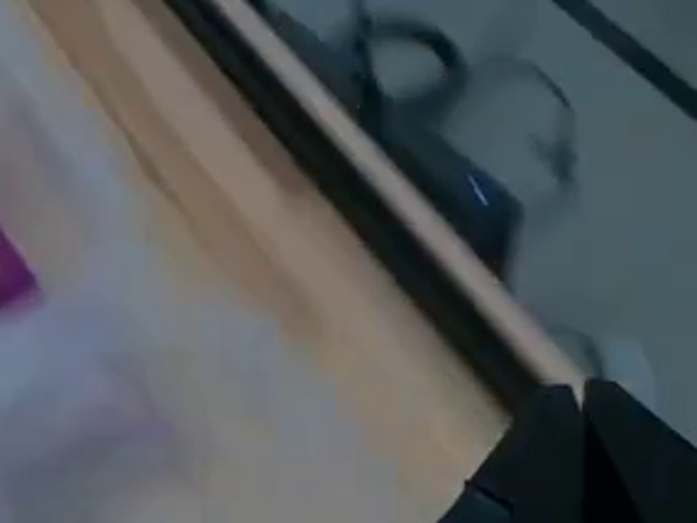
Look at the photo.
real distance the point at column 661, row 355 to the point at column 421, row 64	79.6 cm.
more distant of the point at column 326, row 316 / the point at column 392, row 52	The point at column 392, row 52.
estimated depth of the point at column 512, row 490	7.1 cm.
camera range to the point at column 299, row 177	43.8 cm.
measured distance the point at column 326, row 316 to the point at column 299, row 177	8.8 cm.
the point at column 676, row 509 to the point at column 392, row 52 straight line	171.4 cm.
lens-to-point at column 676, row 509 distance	6.4 cm.
